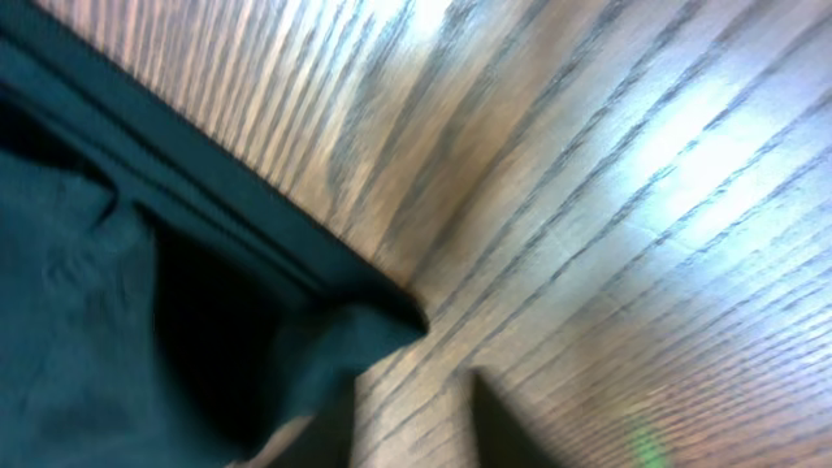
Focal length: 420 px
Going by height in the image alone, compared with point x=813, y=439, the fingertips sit higher.
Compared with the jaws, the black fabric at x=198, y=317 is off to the left.
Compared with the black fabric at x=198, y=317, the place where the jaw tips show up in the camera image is lower.
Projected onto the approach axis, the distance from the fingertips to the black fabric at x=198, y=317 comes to 43 millimeters.
